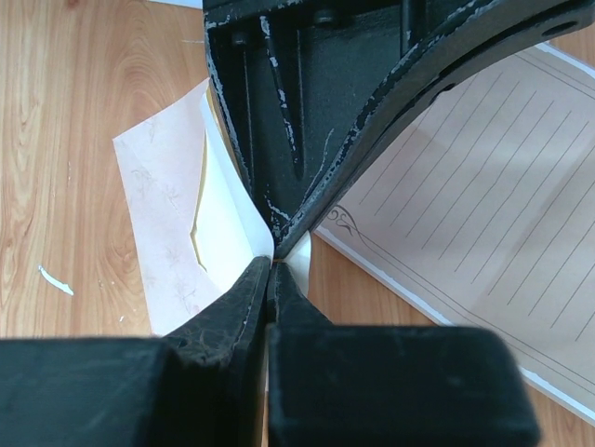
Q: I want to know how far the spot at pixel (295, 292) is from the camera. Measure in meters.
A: The spot at pixel (295, 292) appears at a camera distance of 0.11 m.
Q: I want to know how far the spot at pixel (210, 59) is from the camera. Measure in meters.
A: The spot at pixel (210, 59) appears at a camera distance of 0.12 m.
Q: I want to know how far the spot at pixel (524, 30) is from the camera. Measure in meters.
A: The spot at pixel (524, 30) appears at a camera distance of 0.10 m.
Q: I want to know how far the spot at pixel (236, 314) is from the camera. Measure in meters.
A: The spot at pixel (236, 314) appears at a camera distance of 0.09 m.
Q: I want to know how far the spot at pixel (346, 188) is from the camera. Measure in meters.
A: The spot at pixel (346, 188) appears at a camera distance of 0.13 m.
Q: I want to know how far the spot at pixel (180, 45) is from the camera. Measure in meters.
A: The spot at pixel (180, 45) appears at a camera distance of 0.28 m.
